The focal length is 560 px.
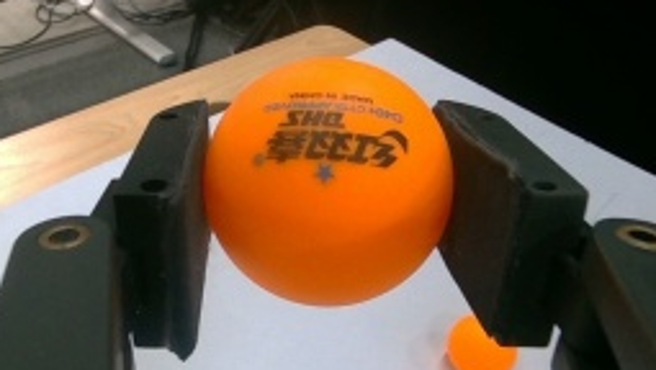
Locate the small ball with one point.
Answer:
(482, 350)

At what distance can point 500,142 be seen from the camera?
0.10 metres

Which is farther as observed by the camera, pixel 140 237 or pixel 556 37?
pixel 556 37

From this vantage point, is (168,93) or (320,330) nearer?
(320,330)

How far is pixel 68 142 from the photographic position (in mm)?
482

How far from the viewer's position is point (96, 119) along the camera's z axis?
515 mm

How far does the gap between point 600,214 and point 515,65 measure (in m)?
0.93

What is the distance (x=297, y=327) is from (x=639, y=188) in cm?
37.0

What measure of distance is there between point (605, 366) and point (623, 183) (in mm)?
520

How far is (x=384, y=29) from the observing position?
5.380ft

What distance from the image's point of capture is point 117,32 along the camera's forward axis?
6.409 ft

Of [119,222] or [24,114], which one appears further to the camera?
[24,114]

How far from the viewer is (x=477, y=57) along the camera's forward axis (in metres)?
1.43

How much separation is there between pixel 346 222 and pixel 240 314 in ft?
0.91

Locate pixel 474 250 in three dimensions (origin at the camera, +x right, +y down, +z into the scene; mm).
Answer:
(25, 11, 96)

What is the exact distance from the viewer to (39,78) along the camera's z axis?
1.70 meters

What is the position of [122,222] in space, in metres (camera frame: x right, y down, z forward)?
(-0.030, 0.005, 0.078)

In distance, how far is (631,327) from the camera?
2.59 inches
